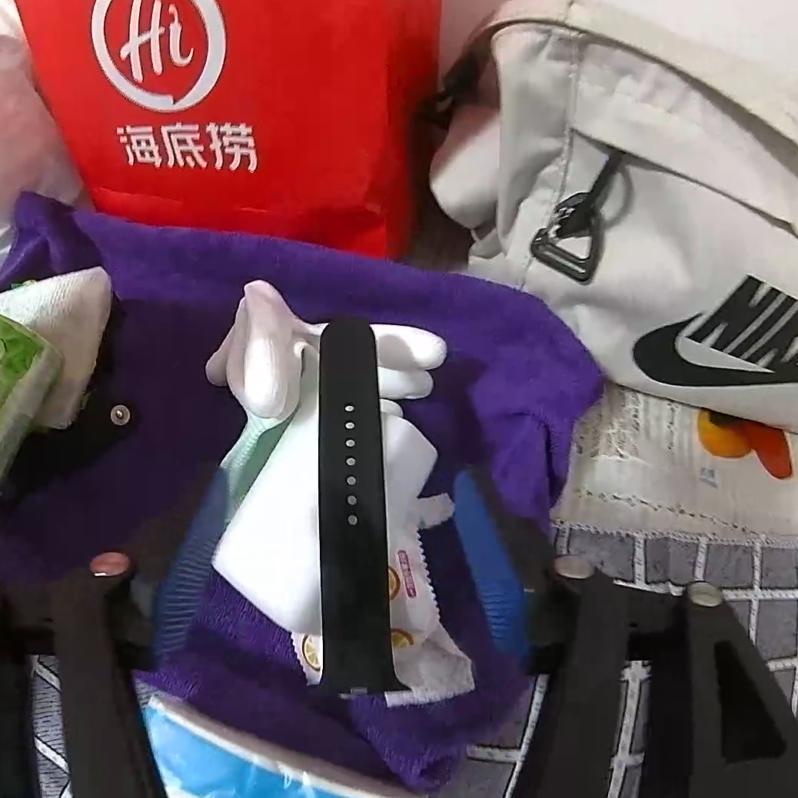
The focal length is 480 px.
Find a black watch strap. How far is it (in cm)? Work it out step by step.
Pixel: (352, 490)
Edges: (319, 507), (385, 506)
Size in the image = sqrt((385 - 319)^2 + (507 - 506)^2) = 66 px
Physical size ≈ 2.1 cm
Depth = focal length * physical size / size in the image = 480 * 2.1 / 66 = 15.3 cm
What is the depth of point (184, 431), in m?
0.222
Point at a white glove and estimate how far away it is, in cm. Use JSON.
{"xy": [271, 352], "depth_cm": 17.9}
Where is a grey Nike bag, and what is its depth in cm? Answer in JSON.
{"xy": [679, 214], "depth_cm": 15.6}
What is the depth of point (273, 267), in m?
0.255
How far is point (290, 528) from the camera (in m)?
0.148
